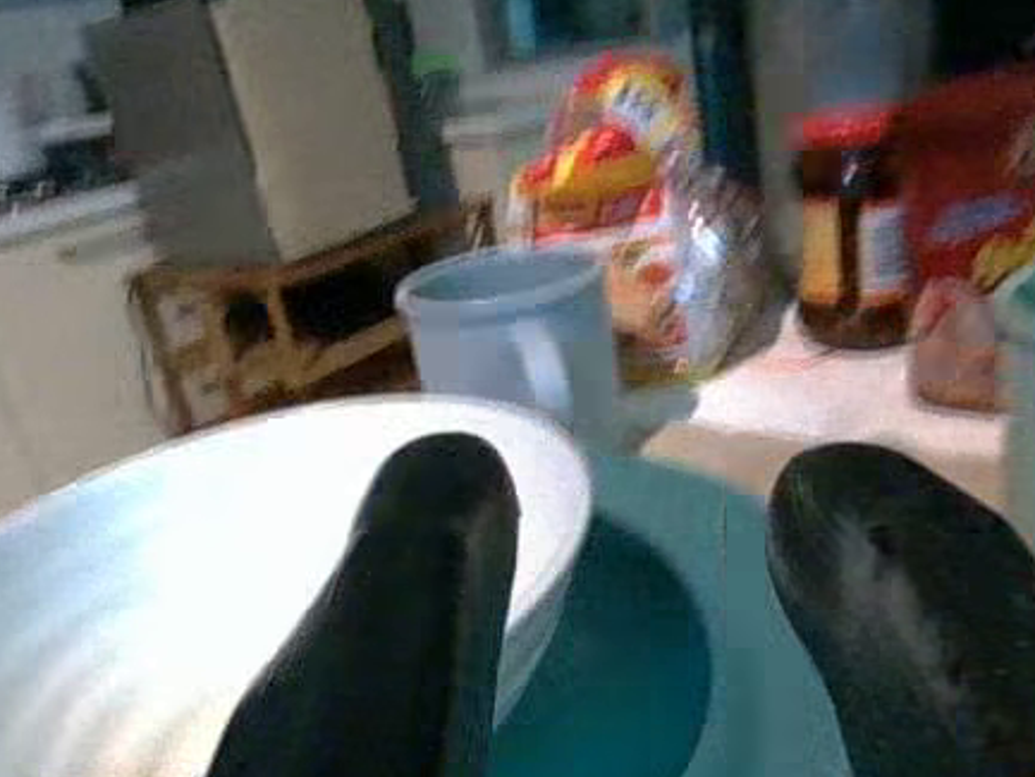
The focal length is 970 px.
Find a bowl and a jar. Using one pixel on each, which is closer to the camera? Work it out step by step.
Bowl: at (25, 716), depth: about 21.4 cm
Jar: at (852, 288), depth: about 42.1 cm
Depths: 21.4 < 42.1
Answer: bowl
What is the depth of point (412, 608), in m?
0.068
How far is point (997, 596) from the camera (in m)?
0.069
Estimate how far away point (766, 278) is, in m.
0.468
